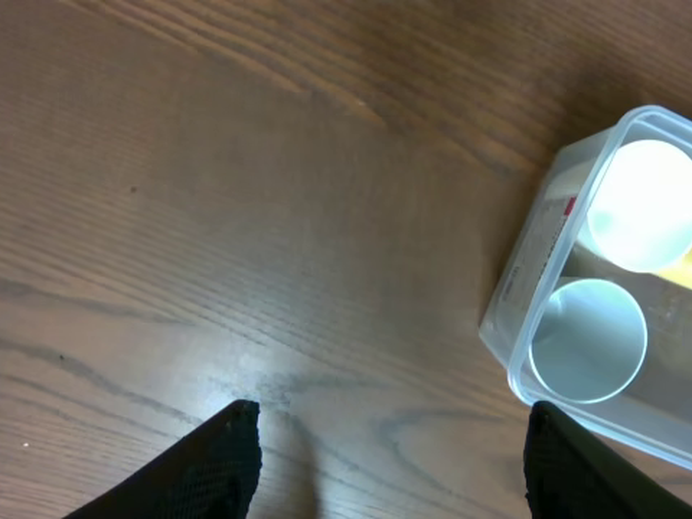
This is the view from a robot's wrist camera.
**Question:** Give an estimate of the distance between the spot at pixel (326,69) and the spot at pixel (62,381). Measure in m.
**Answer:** 0.29

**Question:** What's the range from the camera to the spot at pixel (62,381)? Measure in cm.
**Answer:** 35

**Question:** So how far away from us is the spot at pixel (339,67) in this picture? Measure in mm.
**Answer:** 333

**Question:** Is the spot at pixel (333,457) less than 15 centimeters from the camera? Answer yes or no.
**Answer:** No.

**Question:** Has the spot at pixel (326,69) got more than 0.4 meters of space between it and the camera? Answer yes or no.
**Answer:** No.

